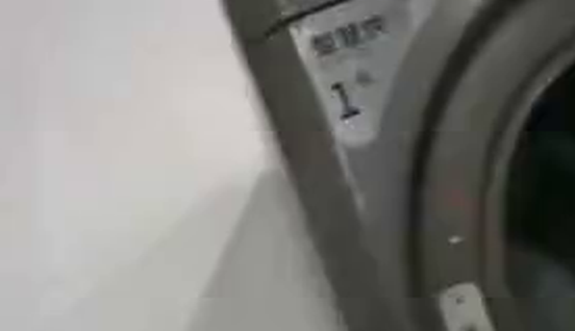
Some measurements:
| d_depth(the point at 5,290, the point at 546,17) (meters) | 0.76 |
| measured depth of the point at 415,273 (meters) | 0.56 |
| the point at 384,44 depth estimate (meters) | 0.61 |
